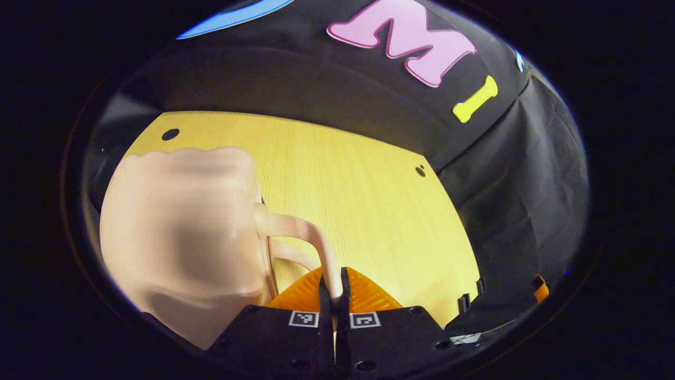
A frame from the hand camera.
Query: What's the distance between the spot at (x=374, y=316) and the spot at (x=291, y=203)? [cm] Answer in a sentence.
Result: The real-world distance between the spot at (x=374, y=316) and the spot at (x=291, y=203) is approximately 28.2cm.
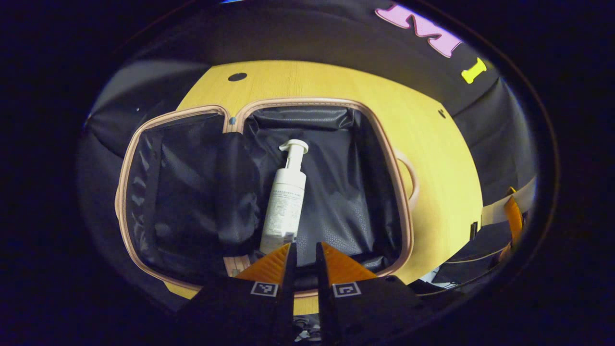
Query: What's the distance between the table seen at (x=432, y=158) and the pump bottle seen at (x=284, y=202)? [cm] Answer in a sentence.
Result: The real-world distance between the table seen at (x=432, y=158) and the pump bottle seen at (x=284, y=202) is approximately 42.8cm.
